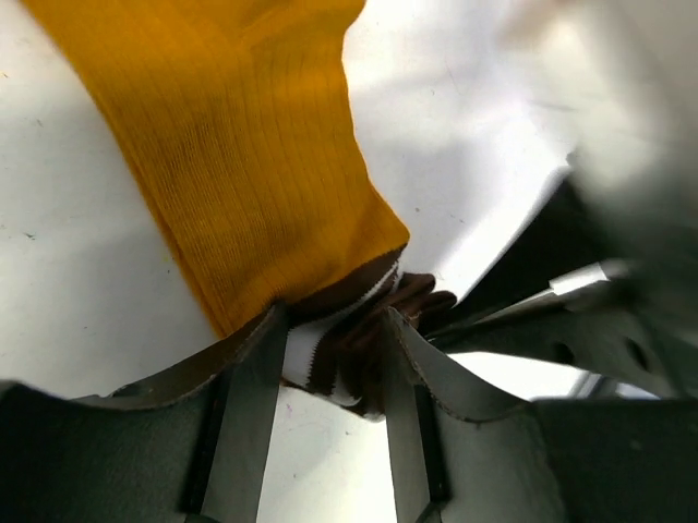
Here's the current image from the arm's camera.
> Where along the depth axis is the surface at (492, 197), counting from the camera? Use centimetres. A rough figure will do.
About 25 centimetres.
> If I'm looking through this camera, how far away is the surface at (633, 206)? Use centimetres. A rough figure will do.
About 8 centimetres.
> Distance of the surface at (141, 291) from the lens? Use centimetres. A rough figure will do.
About 12 centimetres.
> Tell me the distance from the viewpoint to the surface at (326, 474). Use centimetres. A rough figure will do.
About 18 centimetres.
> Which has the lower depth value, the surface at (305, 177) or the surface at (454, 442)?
The surface at (454, 442).
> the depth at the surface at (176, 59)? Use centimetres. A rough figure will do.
About 12 centimetres.
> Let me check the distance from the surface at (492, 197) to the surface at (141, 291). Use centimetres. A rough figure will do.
About 20 centimetres.
